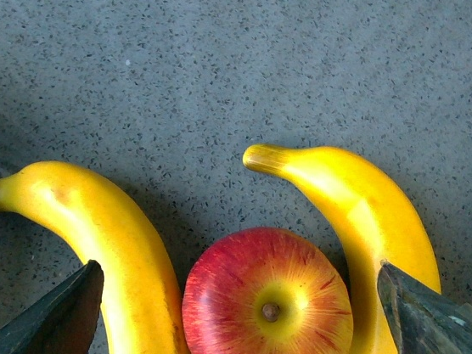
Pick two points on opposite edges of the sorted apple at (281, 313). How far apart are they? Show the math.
True size ~ 6.7 cm
Endpoints: (182, 313), (351, 313)
Size in the image = 351 - 182 = 169 px
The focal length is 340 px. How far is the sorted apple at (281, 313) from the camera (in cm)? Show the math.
Depth = focal length * true size / size in the image = 340 * 6.7 / 169 = 13.5 cm
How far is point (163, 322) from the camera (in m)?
0.15
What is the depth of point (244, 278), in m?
0.13
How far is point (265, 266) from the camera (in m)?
0.13
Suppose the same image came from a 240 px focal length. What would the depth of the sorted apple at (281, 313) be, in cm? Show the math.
Depth = focal length * true size / size in the image = 240 * 6.7 / 169 = 9.5 cm
